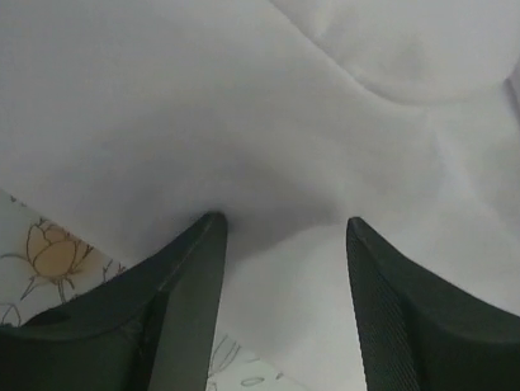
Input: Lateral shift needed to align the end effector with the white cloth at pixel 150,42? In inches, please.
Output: For the white cloth at pixel 150,42: 1.3 inches to the left.
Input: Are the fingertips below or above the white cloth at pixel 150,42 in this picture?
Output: In the picture, the fingertips are below the white cloth at pixel 150,42.
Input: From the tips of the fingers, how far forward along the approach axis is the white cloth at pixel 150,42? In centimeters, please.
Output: Approx. 2.1 centimeters.
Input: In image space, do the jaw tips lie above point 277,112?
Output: No.
